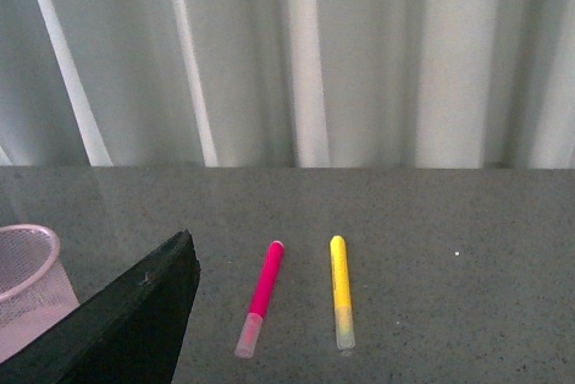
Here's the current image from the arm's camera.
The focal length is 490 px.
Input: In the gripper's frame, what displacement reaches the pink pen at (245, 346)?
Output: 9.6 cm left, then 29.2 cm down, then 19.4 cm forward
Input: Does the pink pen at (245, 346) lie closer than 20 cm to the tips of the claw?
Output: no
